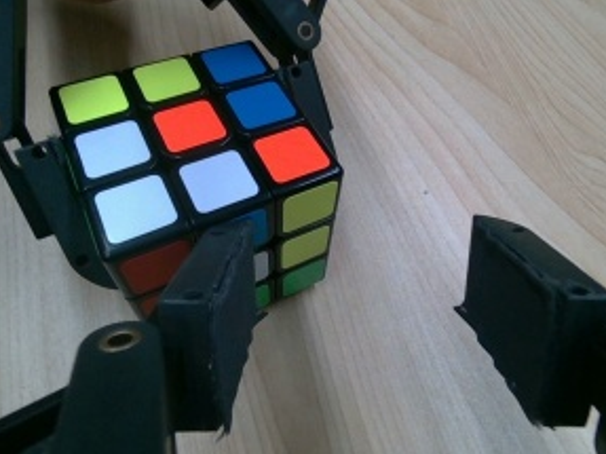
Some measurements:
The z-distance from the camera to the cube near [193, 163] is 9.0 cm.
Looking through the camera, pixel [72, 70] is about 19.4 cm away.
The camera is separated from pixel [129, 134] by 9.3 cm.
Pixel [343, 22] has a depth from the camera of 22.6 cm.
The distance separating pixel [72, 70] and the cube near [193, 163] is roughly 13.8 cm.
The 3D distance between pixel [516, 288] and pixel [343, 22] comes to 18.7 cm.
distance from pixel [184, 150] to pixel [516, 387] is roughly 7.6 cm
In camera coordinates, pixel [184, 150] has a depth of 9.2 cm.
